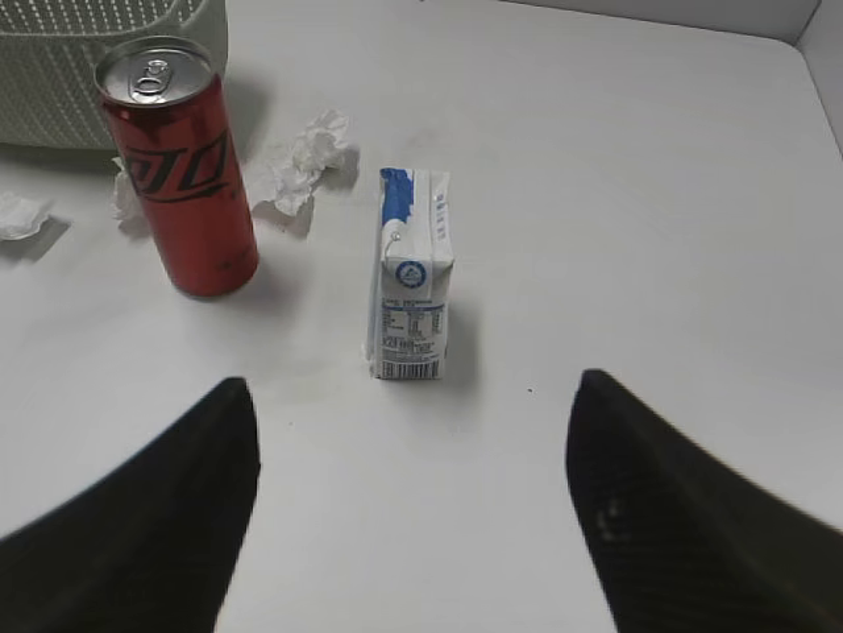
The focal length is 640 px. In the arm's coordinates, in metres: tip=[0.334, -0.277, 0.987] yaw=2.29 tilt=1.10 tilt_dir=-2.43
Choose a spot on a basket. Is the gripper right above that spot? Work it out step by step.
Basket: at (54, 40)
Spot straight below the gripper: below the image
Gap right in the image ≈ -0.194 m
Gap up in the image ≈ 0.282 m
Image right, in the arm's axes = (cos(yaw), sin(yaw)) = (cos(2.29), sin(2.29)) = (-0.659, 0.752)
Image up, in the arm's axes = (-sin(yaw), cos(yaw)) = (-0.752, -0.659)
Move = gap right × image right + gap up × image up = -0.194 × (-0.659, 0.752) + 0.282 × (-0.752, -0.659) = (-0.084, -0.332) m
Target = tip + move = (0.334, -0.277) + (-0.084, -0.332) = (0.250, -0.609) m
Length of the move = √((-0.084)² + (-0.332)²) = 0.342 m
Lined up (within 0.02 m)? 0.342 ≥ 0.02, so no
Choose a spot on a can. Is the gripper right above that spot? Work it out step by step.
Can: at (160, 86)
Spot straight below the gripper: below the image
Gap right in the image ≈ -0.109 m
Gap up in the image ≈ 0.197 m
Image right, in the arm's axes = (cos(yaw), sin(yaw)) = (cos(2.29), sin(2.29)) = (-0.659, 0.752)
Image up, in the arm's axes = (-sin(yaw), cos(yaw)) = (-0.752, -0.659)
Move = gap right × image right + gap up × image up = -0.109 × (-0.659, 0.752) + 0.197 × (-0.752, -0.659) = (-0.076, -0.212) m
Target = tip + move = (0.334, -0.277) + (-0.076, -0.212) = (0.258, -0.489) m
Length of the move = √((-0.076)² + (-0.212)²) = 0.225 m
Lined up (within 0.02 m)? 0.225 ≥ 0.02, so no
